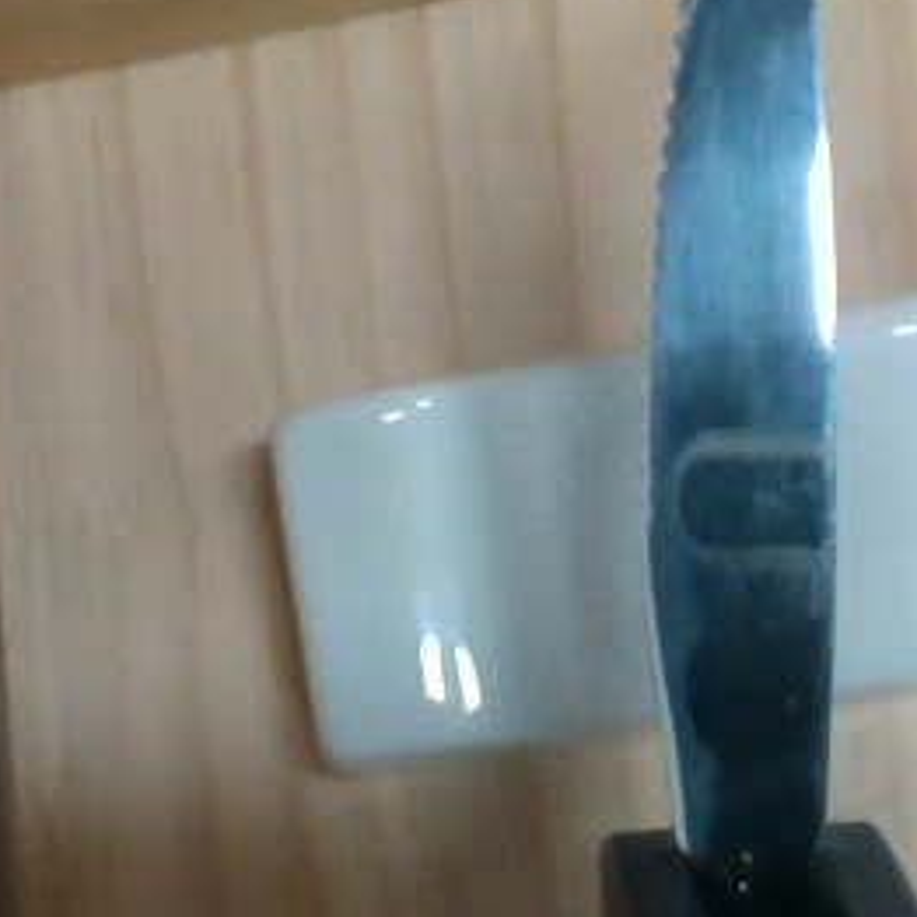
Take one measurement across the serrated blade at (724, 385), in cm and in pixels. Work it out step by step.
True size ~ 1.4 cm
Edge pixels: (652, 385), (831, 385)
Size in the image = 831 - 652 = 179 px
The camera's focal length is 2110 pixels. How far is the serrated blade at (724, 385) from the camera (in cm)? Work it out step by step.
Distance = focal length * true size / size in the image = 2110 * 1.4 / 179 = 16.5 cm
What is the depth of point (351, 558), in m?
0.24
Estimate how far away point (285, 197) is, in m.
0.27
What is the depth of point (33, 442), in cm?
27.1
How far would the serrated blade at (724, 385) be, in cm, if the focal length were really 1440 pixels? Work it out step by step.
Distance = focal length * true size / size in the image = 1440 * 1.4 / 179 = 11.3 cm
